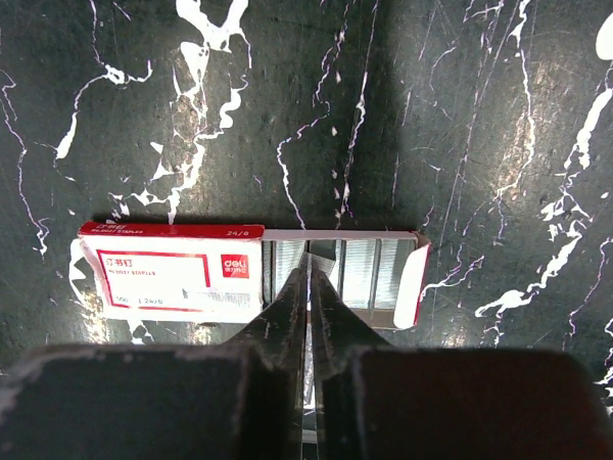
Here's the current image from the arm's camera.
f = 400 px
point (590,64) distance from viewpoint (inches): 4.7
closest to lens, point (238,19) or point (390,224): point (238,19)
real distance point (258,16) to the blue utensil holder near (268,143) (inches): no blue utensil holder visible
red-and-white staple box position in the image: (168,282)
